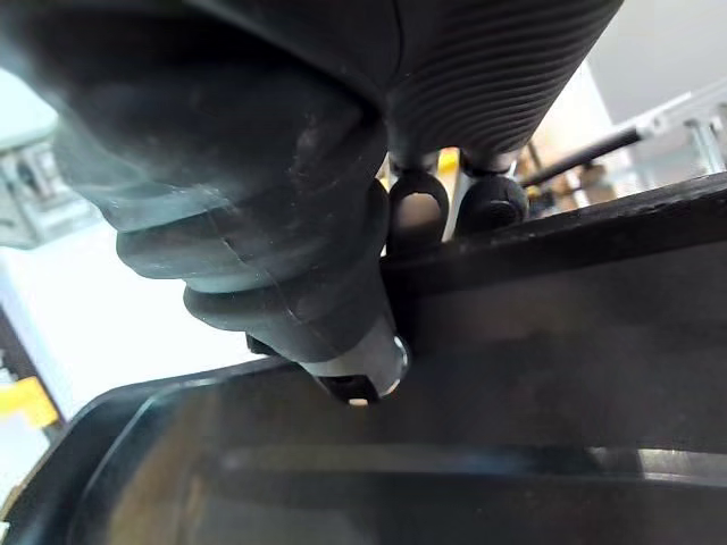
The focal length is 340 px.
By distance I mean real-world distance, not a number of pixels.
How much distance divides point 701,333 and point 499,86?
0.082 m

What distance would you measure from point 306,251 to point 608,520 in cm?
10.1

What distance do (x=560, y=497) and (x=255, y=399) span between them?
0.352ft

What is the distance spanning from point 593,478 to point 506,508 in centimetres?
2.4

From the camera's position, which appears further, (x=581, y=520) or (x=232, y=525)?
(x=232, y=525)

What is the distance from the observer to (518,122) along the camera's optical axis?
0.085 m

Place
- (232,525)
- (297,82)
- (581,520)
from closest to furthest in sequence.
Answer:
(297,82) → (581,520) → (232,525)

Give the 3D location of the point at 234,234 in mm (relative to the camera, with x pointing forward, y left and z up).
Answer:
(61, 22, 9)

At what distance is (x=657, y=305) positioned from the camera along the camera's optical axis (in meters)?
0.092

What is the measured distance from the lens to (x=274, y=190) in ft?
0.189

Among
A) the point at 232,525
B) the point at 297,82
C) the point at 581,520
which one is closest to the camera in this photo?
the point at 297,82

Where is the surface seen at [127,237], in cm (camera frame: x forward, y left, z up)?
(6.7, 4.5, 1.0)

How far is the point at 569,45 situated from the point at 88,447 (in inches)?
8.95

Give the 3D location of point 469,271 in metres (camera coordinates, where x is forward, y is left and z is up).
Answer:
(0.106, -0.035, 0.005)

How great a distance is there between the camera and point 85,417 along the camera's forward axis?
16.3 centimetres

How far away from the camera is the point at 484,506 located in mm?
97

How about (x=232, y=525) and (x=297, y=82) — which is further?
(x=232, y=525)

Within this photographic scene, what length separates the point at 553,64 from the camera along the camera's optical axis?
0.066 m

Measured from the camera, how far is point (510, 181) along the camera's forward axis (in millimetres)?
112

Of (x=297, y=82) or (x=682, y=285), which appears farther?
(x=682, y=285)

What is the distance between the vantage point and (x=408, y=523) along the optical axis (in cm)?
10.2

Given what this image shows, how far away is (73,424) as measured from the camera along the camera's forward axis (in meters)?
0.161

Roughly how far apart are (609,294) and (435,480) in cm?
7.4
